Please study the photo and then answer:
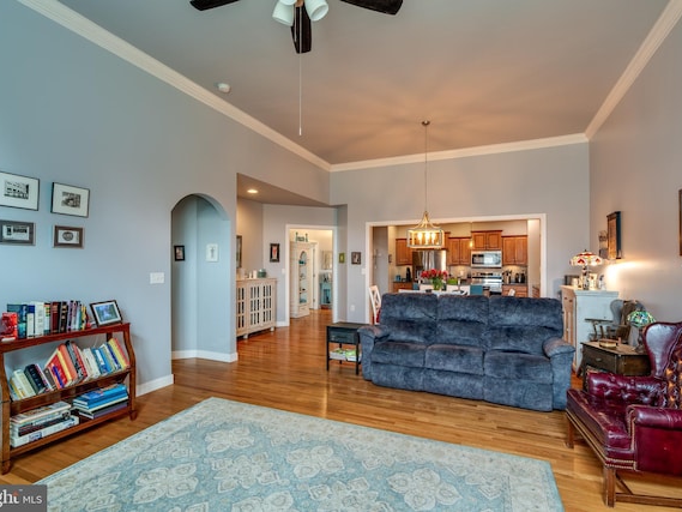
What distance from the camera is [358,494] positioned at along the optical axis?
6.49ft

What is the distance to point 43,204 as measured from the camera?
277 centimetres

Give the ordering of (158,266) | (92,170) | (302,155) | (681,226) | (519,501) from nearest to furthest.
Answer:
(519,501) → (681,226) → (92,170) → (158,266) → (302,155)

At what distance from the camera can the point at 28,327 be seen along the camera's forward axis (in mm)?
2447

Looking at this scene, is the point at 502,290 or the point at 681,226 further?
the point at 502,290

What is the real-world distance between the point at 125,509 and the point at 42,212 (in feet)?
7.47

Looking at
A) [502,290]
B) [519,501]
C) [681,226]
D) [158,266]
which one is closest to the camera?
[519,501]

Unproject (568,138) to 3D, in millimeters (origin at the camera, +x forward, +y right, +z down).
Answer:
(5446, 3694, -1903)

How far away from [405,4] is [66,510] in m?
3.99

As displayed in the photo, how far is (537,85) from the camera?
3871 mm

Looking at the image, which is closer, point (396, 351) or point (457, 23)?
point (457, 23)

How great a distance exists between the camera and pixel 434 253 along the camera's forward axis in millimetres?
9814

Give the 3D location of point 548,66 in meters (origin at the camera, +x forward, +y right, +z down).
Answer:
(3.49, 2.15, -1.96)

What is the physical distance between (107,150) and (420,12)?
9.95 ft

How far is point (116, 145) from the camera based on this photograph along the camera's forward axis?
3.31 meters

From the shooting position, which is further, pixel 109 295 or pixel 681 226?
pixel 109 295

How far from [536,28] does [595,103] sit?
2.04m

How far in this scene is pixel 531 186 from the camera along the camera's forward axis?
5.75 metres

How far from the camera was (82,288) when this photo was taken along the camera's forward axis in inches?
119

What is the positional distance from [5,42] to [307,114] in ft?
9.77

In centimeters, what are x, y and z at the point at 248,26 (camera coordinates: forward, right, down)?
(299, -80, -200)

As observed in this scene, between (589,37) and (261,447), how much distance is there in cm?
442

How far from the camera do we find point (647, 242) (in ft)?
10.4
